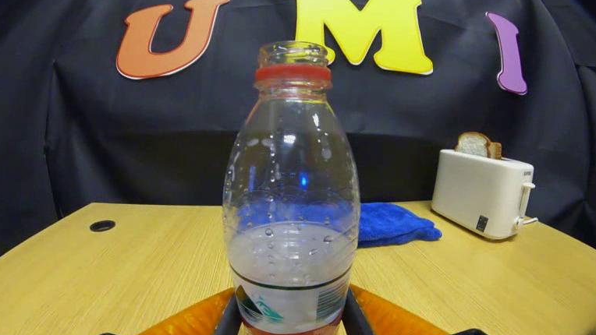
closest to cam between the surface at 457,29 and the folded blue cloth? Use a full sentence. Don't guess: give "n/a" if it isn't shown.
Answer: Measured from the camera, the closer of the surface at 457,29 and the folded blue cloth is the folded blue cloth.
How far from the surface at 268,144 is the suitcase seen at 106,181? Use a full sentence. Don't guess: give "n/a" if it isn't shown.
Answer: n/a
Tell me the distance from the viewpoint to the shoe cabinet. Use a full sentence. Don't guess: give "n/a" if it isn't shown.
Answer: n/a
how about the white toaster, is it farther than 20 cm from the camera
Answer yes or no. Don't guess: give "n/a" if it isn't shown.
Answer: Yes
